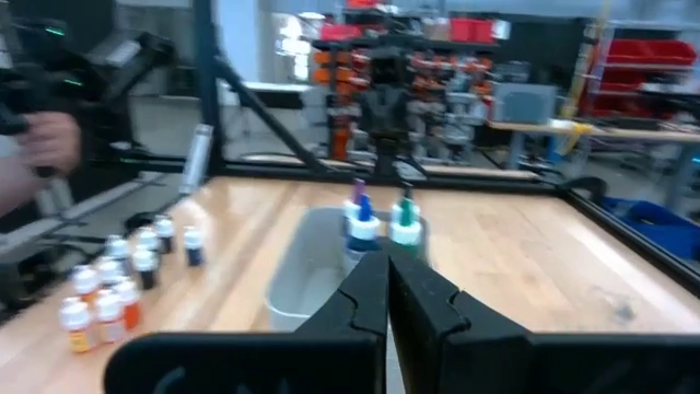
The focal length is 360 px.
[request] In terms of distance from the camera, does the spot at pixel x=669, y=50 exceed the spot at pixel x=548, y=134? Return a boolean.
[reply] true
[request] I need the actual distance from the spot at pixel x=438, y=146 to the spot at pixel x=548, y=134, not the on-screen one. (Unit: metres)
[reply] That's roughly 0.66 m.
[request] Between the spot at pixel x=550, y=163 and the spot at pixel x=318, y=275, which is nearer the lens?
[reply] That's the spot at pixel x=318, y=275.
[request] Tell me the distance from the camera to the spot at pixel x=438, y=146. (Unit: metres)
[reply] About 2.31 m from the camera.
[request] Taking the spot at pixel x=53, y=326 as the reference, how far behind it is the spot at pixel x=479, y=73 in depth, in metres?
[reply] I'd say 1.82 m.
